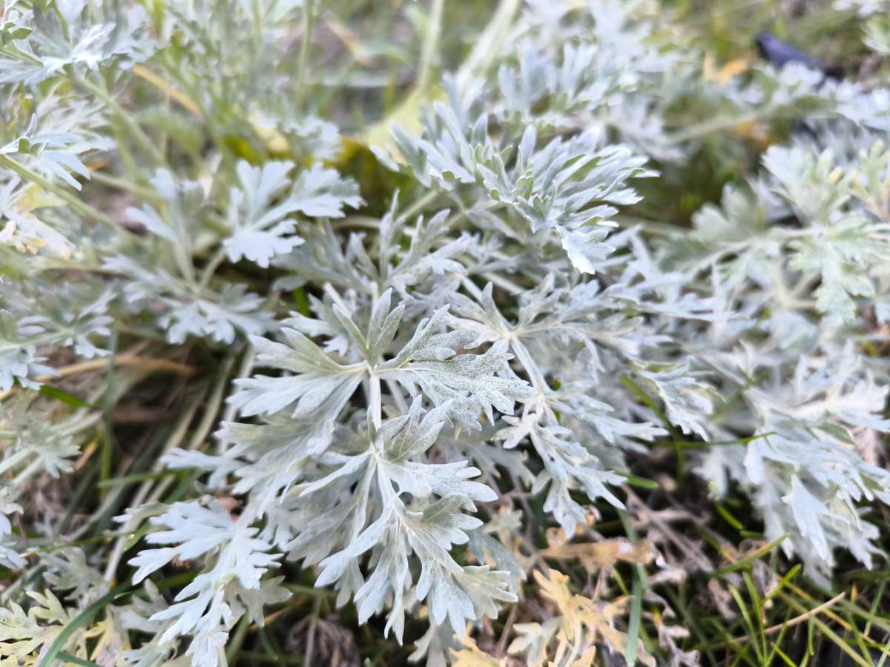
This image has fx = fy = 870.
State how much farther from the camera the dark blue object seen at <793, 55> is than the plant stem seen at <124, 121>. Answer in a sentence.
How much farther the dark blue object seen at <793, 55> is than the plant stem seen at <124, 121> from the camera: 0.093 m.
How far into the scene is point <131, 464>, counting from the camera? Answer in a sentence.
The depth at point <131, 464> is 0.302 m.
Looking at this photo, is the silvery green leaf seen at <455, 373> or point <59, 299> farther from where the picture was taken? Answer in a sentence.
Between the silvery green leaf seen at <455, 373> and point <59, 299>, the object deeper in the scene is point <59, 299>.
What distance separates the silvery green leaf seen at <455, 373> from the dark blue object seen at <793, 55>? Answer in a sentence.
The dark blue object seen at <793, 55> lies at a distance from the silvery green leaf seen at <455, 373> of about 0.249 m.
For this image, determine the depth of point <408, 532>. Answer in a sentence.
The depth at point <408, 532> is 0.227 m.
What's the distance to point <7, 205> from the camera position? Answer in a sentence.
Looking through the camera, point <7, 205> is about 0.253 m away.
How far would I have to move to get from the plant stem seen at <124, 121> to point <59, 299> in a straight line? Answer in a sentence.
The vector from the plant stem seen at <124, 121> to point <59, 299> has a length of 0.064 m.
